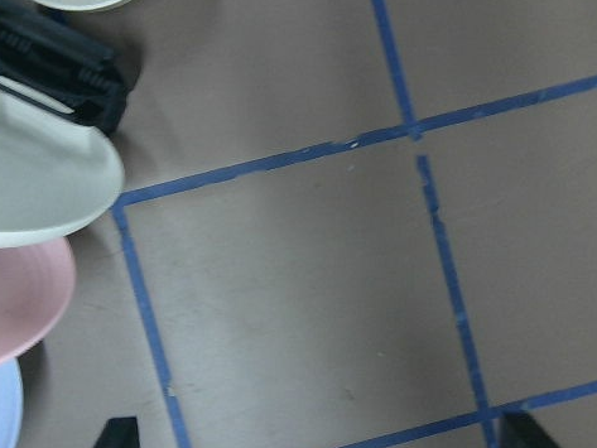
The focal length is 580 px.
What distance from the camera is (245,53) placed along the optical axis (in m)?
0.428

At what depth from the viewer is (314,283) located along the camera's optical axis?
45.1cm

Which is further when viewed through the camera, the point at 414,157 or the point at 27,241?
the point at 414,157

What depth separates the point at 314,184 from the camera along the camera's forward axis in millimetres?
442

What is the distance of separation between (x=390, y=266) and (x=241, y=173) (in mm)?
135

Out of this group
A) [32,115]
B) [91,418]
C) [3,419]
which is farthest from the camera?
[91,418]

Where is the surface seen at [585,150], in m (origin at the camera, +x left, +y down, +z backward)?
(-0.217, -0.056, -0.452)

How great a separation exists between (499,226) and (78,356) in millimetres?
339

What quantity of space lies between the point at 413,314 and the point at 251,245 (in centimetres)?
13.6

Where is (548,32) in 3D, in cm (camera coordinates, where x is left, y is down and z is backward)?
(-18.5, -14.3, -44.0)

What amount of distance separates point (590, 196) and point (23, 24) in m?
0.428

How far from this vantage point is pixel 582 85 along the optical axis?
0.447 meters

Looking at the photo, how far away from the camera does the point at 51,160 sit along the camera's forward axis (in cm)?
37.1

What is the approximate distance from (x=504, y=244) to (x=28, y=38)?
0.377 m

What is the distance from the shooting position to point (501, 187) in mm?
451

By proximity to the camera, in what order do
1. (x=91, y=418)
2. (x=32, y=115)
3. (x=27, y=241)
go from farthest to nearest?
(x=91, y=418)
(x=32, y=115)
(x=27, y=241)

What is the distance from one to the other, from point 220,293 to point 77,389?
0.443 feet

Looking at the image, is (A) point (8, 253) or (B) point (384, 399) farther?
(B) point (384, 399)

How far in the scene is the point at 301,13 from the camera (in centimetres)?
42.7

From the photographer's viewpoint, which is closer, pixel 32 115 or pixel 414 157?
pixel 32 115

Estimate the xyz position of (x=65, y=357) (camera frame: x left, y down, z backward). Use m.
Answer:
(0.181, 0.104, -0.446)

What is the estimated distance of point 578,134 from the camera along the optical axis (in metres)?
0.450

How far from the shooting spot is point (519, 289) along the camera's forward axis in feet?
1.514
